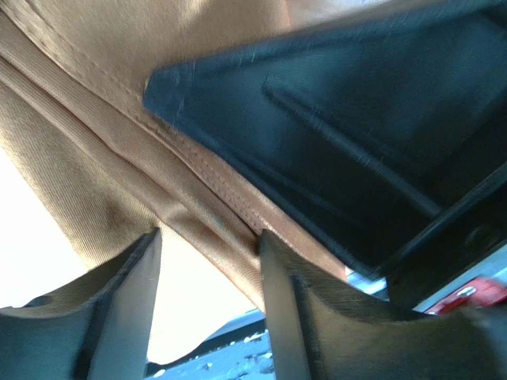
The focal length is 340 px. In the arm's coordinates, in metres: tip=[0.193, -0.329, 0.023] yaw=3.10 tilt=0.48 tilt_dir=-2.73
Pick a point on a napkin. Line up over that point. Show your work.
Napkin: pixel (107, 151)
Spot straight below the gripper: (210, 236)
Error right in the image ≈ -0.034 m
Error up in the image ≈ 0.049 m
Image right, in the arm's axes = (cos(yaw), sin(yaw)) = (cos(3.10), sin(3.10)) = (-0.999, 0.042)
Image up, in the arm's axes = (-sin(yaw), cos(yaw)) = (-0.042, -0.999)
Move = error right * image right + error up * image up = -0.034 * (-0.999, 0.042) + 0.049 * (-0.042, -0.999) = (0.032, -0.050) m
New position = tip + move = (0.193, -0.329) + (0.032, -0.050) = (0.225, -0.379) m
Distance to move = sqrt(0.032^2 + (-0.050)^2) = 0.059 m
Lined up before the move (within 0.02 m)? 0.059 >= 0.02, so no
